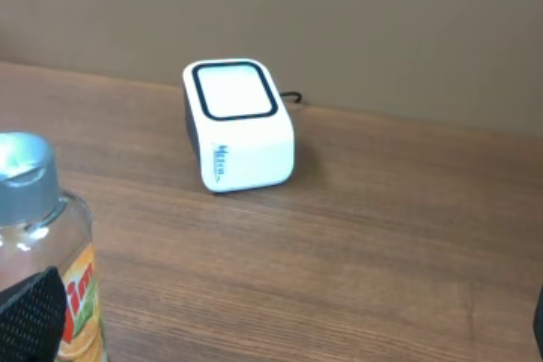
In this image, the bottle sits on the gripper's left.
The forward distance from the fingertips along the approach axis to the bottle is 77 mm.
